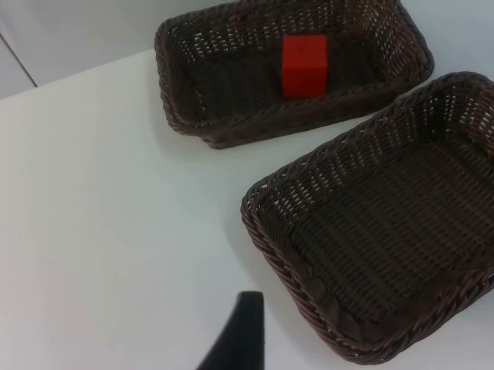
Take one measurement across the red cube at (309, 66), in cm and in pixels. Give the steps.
Actual size ≈ 4.9 cm
Opposite edges: (282, 66), (327, 66)
Size in pixels = 327 − 282 = 45 px
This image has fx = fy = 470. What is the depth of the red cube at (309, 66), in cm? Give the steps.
Distance from the camera = focal length × actual size / size in pixels = 470 × 4.9 / 45 = 51.2 cm
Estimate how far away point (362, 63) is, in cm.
58.7
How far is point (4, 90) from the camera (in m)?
0.639
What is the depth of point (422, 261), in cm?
44.9
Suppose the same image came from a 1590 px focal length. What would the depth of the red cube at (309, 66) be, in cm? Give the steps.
Distance from the camera = focal length × actual size / size in pixels = 1590 × 4.9 / 45 = 173.1 cm
